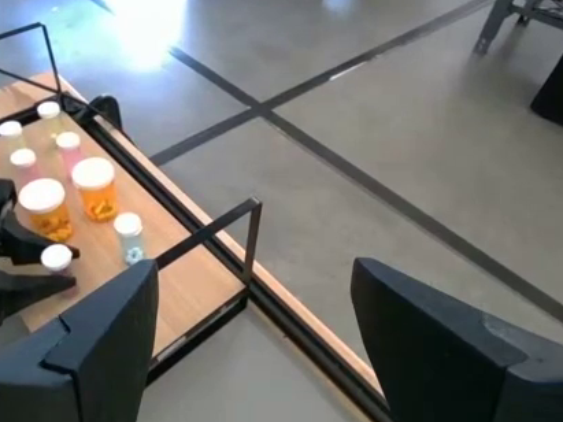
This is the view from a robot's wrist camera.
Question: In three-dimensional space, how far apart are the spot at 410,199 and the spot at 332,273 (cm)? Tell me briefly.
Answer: The spot at 410,199 and the spot at 332,273 are 53 centimeters apart.

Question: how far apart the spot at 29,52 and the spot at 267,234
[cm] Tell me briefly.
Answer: The distance separating the spot at 29,52 and the spot at 267,234 is roughly 171 centimeters.

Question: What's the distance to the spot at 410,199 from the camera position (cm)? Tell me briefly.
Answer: The camera sees the spot at 410,199 at a depth of 187 centimeters.

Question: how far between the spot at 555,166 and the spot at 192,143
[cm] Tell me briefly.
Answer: Measured in 3D, the distance from the spot at 555,166 to the spot at 192,143 is 160 centimeters.

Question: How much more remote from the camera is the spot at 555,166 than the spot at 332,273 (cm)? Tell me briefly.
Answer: The spot at 555,166 sits deeper in the scene than the spot at 332,273, by 55 centimeters.

